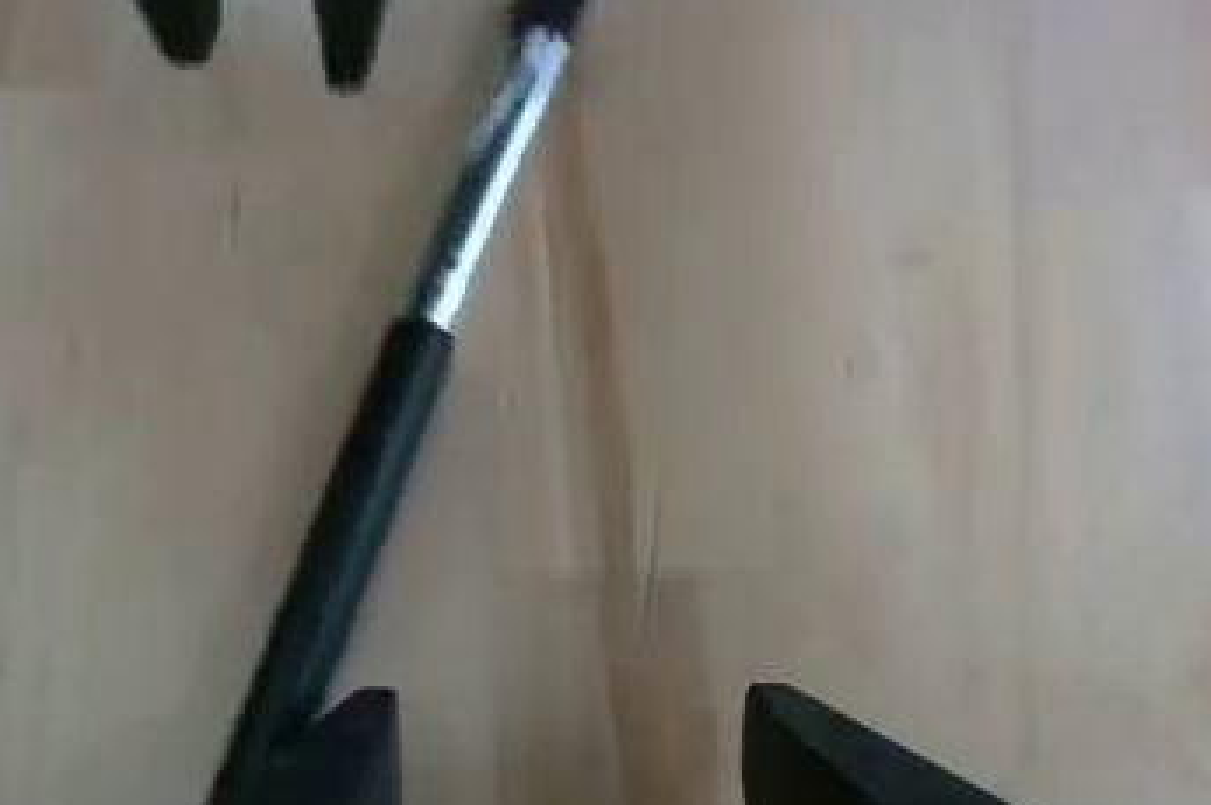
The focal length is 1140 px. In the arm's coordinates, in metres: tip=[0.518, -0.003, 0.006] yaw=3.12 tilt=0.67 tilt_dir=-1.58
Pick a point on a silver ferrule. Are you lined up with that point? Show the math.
Silver ferrule: pixel (505, 134)
Spot straight below the gripper: (587, 757)
Error right in the image ≈ -0.009 m
Error up in the image ≈ 0.075 m
Image right, in the arm's axes = (cos(yaw), sin(yaw)) = (cos(3.12), sin(3.12)) = (-1.000, 0.022)
Image up, in the arm's axes = (-sin(yaw), cos(yaw)) = (-0.022, -1.000)
Move = error right × image right + error up × image up = -0.009 × (-1.000, 0.022) + 0.075 × (-0.022, -1.000) = (0.007, -0.075) m
Target = tip + move = (0.518, -0.003) + (0.007, -0.075) = (0.525, -0.078) m
Distance to move = √(0.007² + (-0.075)²) = 0.075 m
Lined up (within 0.02 m)? 0.075 ≥ 0.02, so no
